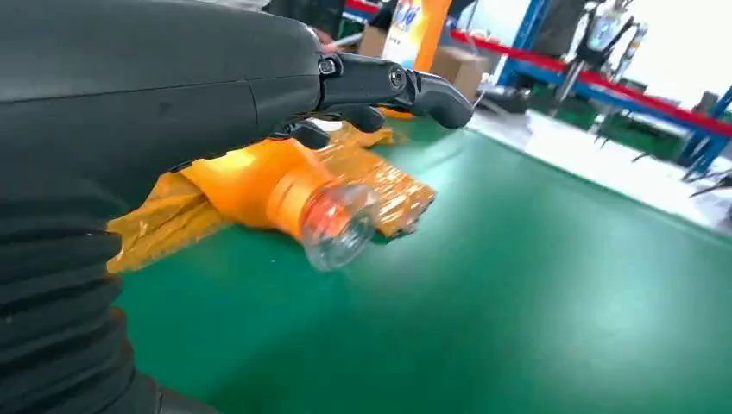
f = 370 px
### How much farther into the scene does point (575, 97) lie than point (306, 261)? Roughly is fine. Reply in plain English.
It's 187 centimetres farther away.

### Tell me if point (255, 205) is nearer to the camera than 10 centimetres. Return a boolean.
False

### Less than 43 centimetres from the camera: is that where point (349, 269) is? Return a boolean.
True

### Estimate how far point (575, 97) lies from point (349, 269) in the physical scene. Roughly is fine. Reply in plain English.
~232 centimetres

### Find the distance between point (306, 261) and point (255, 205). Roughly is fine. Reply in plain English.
My estimate is 5 centimetres.

